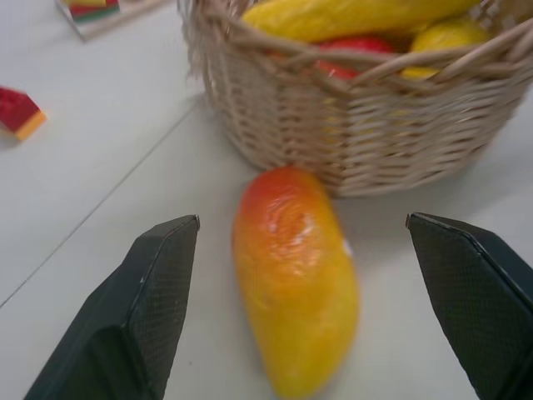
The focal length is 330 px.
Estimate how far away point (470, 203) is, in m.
0.20
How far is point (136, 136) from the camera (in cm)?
27.2
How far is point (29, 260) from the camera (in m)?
0.22
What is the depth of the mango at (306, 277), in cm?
15.5
